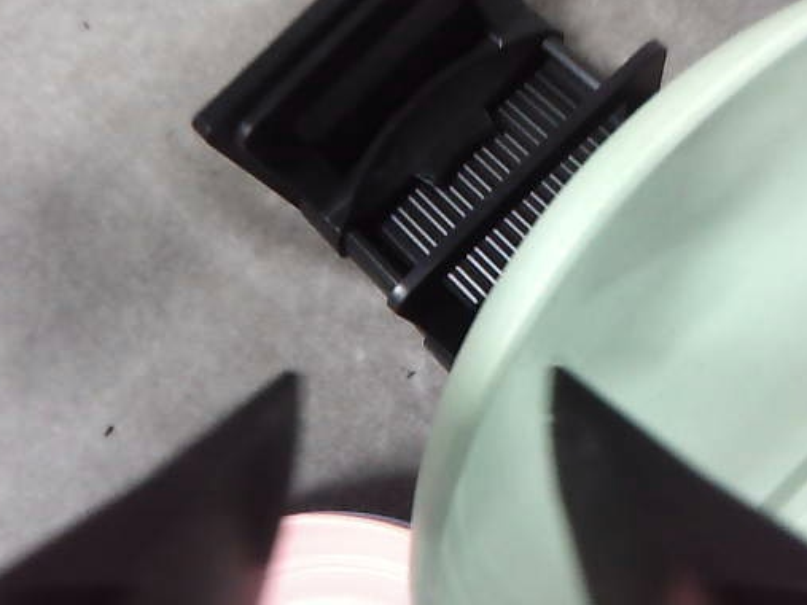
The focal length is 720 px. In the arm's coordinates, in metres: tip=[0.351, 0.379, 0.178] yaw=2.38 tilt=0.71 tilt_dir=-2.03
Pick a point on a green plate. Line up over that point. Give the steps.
Green plate: pixel (694, 273)
Going straight down, the gripper lands at: (514, 420)
Error right in the picture: about 0.049 m
Error up in the picture: about 0.026 m
Picture right, in the arm's axes = (cos(yaw), sin(yaw)) = (cos(2.38), sin(2.38)) = (-0.724, 0.690)
Picture up, in the arm's axes = (-sin(yaw), cos(yaw)) = (-0.690, -0.724)
Move = error right * picture right + error up * picture up = 0.049 * (-0.724, 0.690) + 0.026 * (-0.690, -0.724) = (-0.053, 0.015) m
Target = tip + move = (0.351, 0.379) + (-0.053, 0.015) = (0.298, 0.394) m
Length of the move = sqrt((-0.053)^2 + 0.015^2) = 0.055 m
Lined up before moving (within 0.02 m)? 0.055 >= 0.02, so no
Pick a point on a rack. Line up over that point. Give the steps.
Rack: pixel (362, 112)
Going straight down, the gripper lands at: (514, 420)
Error right in the picture: about -0.043 m
Error up in the picture: about 0.099 m
Picture right, in the arm's axes = (cos(yaw), sin(yaw)) = (cos(2.38), sin(2.38)) = (-0.724, 0.690)
Picture up, in the arm's axes = (-sin(yaw), cos(yaw)) = (-0.690, -0.724)
Move = error right * picture right + error up * picture up = -0.043 * (-0.724, 0.690) + 0.099 * (-0.690, -0.724) = (-0.037, -0.101) m
Target = tip + move = (0.351, 0.379) + (-0.037, -0.101) = (0.314, 0.278) m
Length of the move = sqrt((-0.037)^2 + (-0.101)^2) = 0.108 m
Lined up before moving (within 0.02 m)? 0.108 >= 0.02, so no
